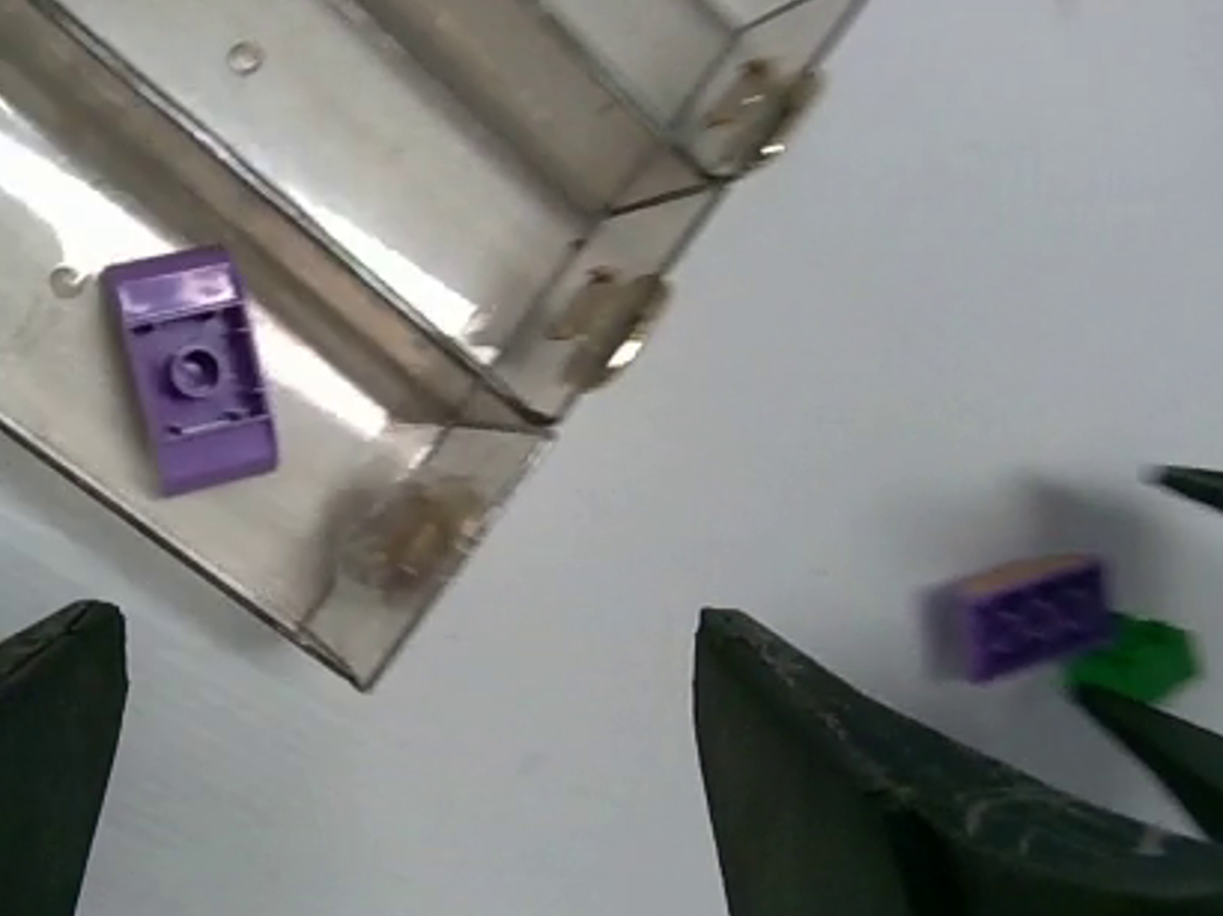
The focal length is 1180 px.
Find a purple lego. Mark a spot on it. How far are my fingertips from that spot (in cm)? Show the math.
Where the fingertips would meet: pixel (403, 632), depth: about 14.9 cm
Purple lego: pixel (201, 386), depth: about 30.4 cm
Forward = object depth - fingertip depth = 30.4 - 14.9 = 15.5 cm
Right of the fingertips: about -5.8 cm
Down from the fingertips: about -4.6 cm
Total distance = sqrt(forward^2 + right^2 + down^2) = sqrt(15.5^2 + (-5.8)^2 + (-4.6)^2) = 17.2 cm
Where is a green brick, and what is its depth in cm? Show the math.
Pixel: (1146, 660)
Edges: (1097, 650), (1197, 670)
Size in pixels = sqrt((1197 - 1097)^2 + (670 - 650)^2) = 102 px
Real size: about 3.6 cm
Depth = focal length * real size / size in pixels = 1180 * 3.6 / 102 = 41.6 cm
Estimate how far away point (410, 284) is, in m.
0.342
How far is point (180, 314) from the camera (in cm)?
29.6
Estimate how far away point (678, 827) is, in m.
0.390
